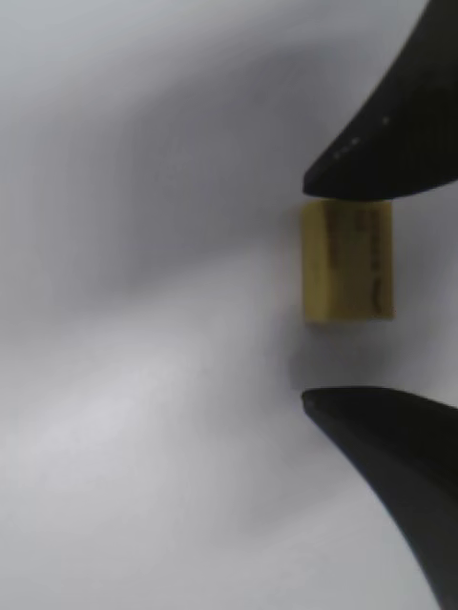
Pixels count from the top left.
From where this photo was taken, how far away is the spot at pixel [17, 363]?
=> 11.2 centimeters
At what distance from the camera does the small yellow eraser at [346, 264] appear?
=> 12.4 centimeters
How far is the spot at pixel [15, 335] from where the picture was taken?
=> 11.2 centimeters
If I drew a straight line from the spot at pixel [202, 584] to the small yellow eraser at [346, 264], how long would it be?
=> 9.2 centimeters
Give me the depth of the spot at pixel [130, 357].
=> 11.9 centimeters
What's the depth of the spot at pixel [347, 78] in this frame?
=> 13.6 centimeters
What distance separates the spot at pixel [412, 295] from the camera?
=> 14.2 centimeters
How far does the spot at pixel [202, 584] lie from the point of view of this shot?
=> 12.4 centimeters
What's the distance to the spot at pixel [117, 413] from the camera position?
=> 11.8 centimeters
